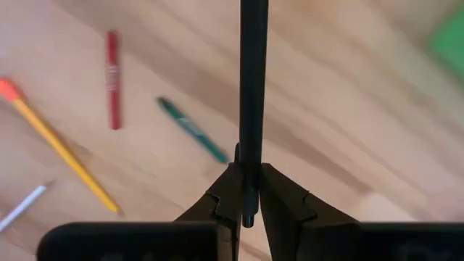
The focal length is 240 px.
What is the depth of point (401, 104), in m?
0.21
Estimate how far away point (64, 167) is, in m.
0.25
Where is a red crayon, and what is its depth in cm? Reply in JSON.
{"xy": [113, 72], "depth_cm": 21.2}
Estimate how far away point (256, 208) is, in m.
0.11
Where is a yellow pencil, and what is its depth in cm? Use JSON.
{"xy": [27, 113], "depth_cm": 22.7}
